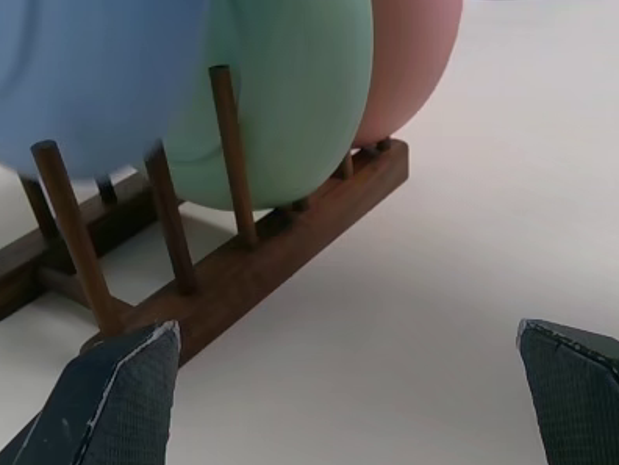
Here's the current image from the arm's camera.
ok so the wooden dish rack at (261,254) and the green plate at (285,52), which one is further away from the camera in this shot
The wooden dish rack
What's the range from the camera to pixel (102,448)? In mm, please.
66 mm
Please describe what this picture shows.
The picture shows blue, green and pink plate-like items standing upright in a dark wooden rack with pegs on a pale surface, with two dark gripper fingers visible at the lower edges.
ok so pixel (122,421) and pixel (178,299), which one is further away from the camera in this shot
Pixel (178,299)
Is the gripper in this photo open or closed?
The gripper is open.
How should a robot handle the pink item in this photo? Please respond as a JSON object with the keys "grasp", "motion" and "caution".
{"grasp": "Pinch the exposed rim gently between the two fingers.", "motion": "Lift it straight up until it clears the pegs.", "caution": "Avoid knocking the neighbouring items."}
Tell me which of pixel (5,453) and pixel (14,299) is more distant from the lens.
Pixel (14,299)
